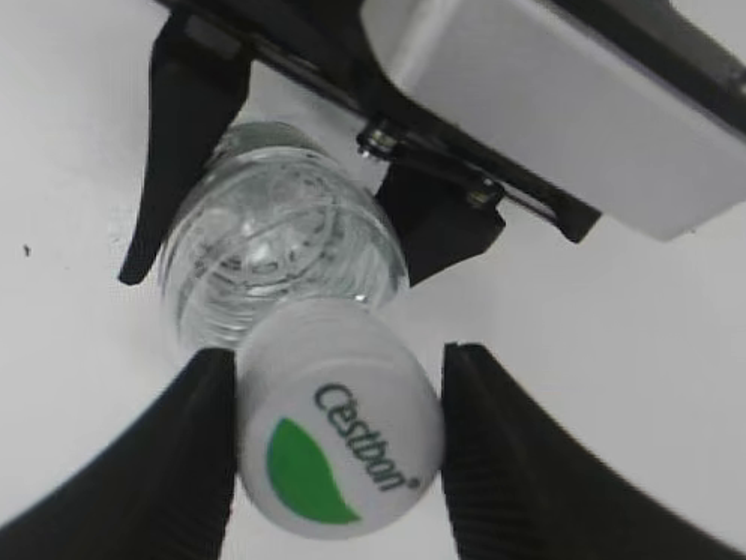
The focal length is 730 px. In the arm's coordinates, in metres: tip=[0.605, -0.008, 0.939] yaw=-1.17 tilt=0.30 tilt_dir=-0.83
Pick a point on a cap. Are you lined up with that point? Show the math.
Cap: at (336, 440)
Spot straight below the gripper: (345, 404)
Gap right in the picture ≈ -0.007 m
Gap up in the picture ≈ 0.005 m (measured in the arm's xy plane; from this camera angle, the point appears below the landing spot)
Picture right, in the arm's axes = (cos(yaw), sin(yaw)) = (cos(-1.17), sin(-1.17)) = (0.390, -0.921)
Picture up, in the arm's axes = (-sin(yaw), cos(yaw)) = (0.921, 0.390)
Move = gap right × picture right + gap up × picture up = -0.007 × (0.390, -0.921) + 0.005 × (0.921, 0.390) = (0.002, 0.008) m
Target = tip + move = (0.605, -0.008) + (0.002, 0.008) = (0.607, 0.000) m
Distance to move = √(0.002² + 0.008²) = 0.008 m
Lined up (within 0.02 m)? 0.008 < 0.02, so yes
